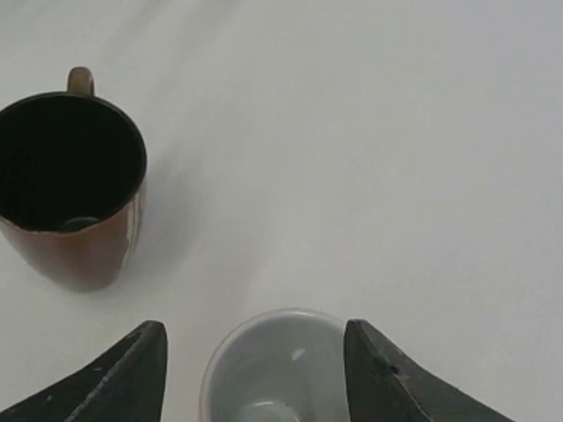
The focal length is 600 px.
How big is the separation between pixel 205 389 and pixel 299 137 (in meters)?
0.205

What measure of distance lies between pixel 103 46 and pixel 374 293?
22.5cm

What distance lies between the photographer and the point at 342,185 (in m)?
0.351

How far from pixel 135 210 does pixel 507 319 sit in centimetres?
21.0

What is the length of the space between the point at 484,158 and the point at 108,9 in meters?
0.260

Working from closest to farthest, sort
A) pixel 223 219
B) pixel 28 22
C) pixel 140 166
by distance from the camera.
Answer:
pixel 140 166 < pixel 223 219 < pixel 28 22

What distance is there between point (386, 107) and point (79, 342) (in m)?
0.235

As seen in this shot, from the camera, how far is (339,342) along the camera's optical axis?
0.699 feet

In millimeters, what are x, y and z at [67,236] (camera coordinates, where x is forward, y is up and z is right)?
(215, -9, -78)

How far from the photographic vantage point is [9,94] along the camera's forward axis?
346 millimetres

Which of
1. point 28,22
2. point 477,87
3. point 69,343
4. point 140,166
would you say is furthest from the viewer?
point 477,87

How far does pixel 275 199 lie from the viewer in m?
0.339

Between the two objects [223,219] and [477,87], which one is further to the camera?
[477,87]

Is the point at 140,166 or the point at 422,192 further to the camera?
the point at 422,192

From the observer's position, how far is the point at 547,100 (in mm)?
416

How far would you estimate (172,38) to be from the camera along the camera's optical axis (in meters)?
0.389

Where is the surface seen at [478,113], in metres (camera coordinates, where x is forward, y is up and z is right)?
(0.399, 0.064, 0.130)

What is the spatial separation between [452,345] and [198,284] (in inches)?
5.41

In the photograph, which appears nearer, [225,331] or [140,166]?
[140,166]

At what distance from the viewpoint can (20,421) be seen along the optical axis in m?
0.082

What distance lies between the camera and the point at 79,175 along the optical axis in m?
0.275

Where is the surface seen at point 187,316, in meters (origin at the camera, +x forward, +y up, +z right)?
(0.295, -0.053, -0.047)

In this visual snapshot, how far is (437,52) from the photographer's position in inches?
16.62
